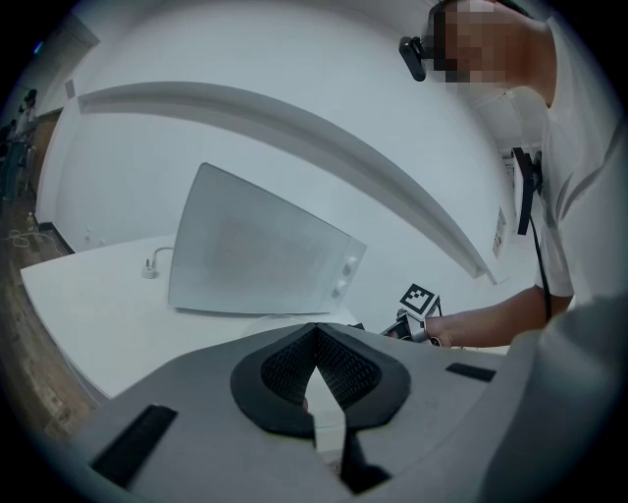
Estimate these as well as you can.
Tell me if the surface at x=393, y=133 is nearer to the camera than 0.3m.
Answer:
No
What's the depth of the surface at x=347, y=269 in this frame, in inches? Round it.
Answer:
17in
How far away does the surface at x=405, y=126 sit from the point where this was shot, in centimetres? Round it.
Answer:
62cm
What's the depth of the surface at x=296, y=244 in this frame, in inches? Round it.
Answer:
12in
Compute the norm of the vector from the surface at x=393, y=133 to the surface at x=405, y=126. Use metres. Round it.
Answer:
0.13m
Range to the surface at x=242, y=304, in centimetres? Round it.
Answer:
27cm
